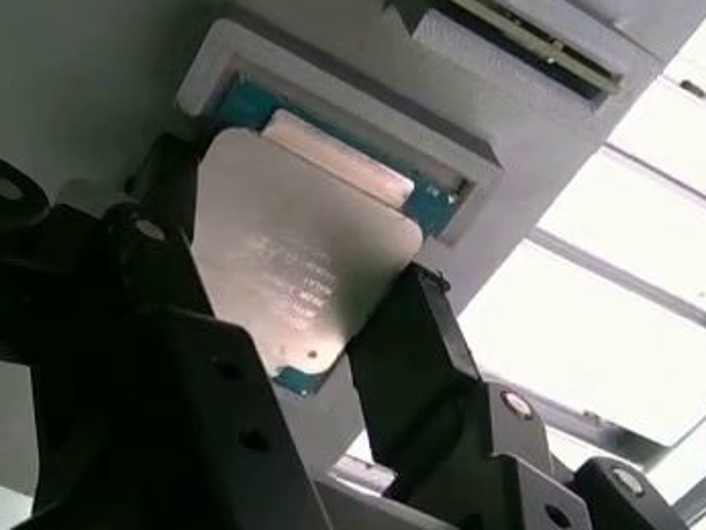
**What's the distance to the spot at (211, 47) from the camera position?
A) 13.1 centimeters
B) 6.7 centimeters**
A)

**Work out how far the spot at (674, 227) is from the spot at (194, 92).
A) 6.1 centimeters
B) 10.5 centimeters**
B)

**How far away from the viewer does the spot at (478, 188) sit?
A) 14.9 centimeters
B) 9.9 centimeters**
A)

**closer to camera: the spot at (674, 227) or the spot at (194, 92)?
A) the spot at (194, 92)
B) the spot at (674, 227)**
A)

**Find out if the spot at (215, 88) is farther than 6 centimeters from the camera
A) No
B) Yes**
B)

